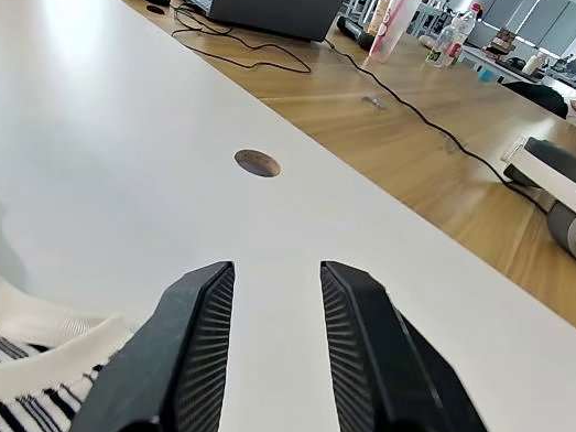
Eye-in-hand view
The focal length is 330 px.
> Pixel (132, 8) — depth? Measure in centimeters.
Roughly 60.8 cm
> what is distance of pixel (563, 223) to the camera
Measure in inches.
Roughly 17.5 in
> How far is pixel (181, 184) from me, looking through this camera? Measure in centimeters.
Roughly 27.5 cm
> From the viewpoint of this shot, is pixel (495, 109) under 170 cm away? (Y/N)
Y
